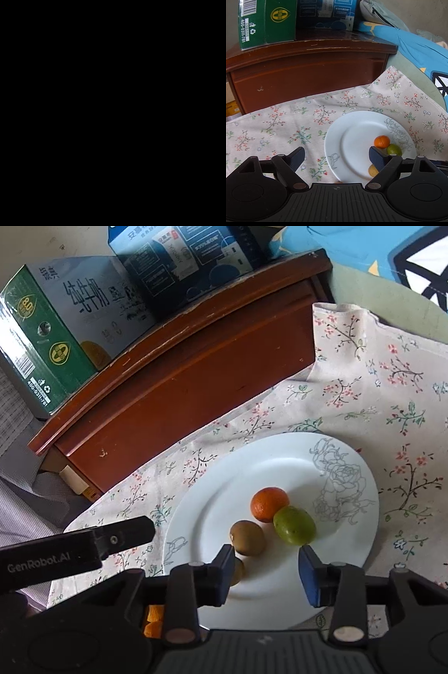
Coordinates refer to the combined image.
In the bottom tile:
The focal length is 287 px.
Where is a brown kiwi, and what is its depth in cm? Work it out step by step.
Position in the image: (247, 537)
Edges: (238, 521), (258, 555)
Size in pixels = √((258 - 238)² + (555 - 521)²) = 39 px
Real size ≈ 3.2 cm
Depth = focal length · real size / size in pixels = 287 · 3.2 / 39 = 23.5 cm
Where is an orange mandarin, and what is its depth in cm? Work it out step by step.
Position in the image: (270, 503)
Edges: (254, 517), (281, 489)
Size in pixels = √((281 - 254)² + (517 - 489)²) = 39 px
Real size ≈ 3.2 cm
Depth = focal length · real size / size in pixels = 287 · 3.2 / 39 = 23.5 cm
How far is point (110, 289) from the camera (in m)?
0.360
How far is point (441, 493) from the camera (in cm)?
19.2
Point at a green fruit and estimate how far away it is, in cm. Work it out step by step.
Position in the image: (294, 525)
Edges: (280, 509), (309, 543)
Size in pixels = √((309 - 280)² + (543 - 509)²) = 45 px
Real size ≈ 3.4 cm
Depth = focal length · real size / size in pixels = 287 · 3.4 / 45 = 21.7 cm
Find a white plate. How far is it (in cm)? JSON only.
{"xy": [199, 503], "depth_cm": 30.0}
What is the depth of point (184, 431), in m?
0.396
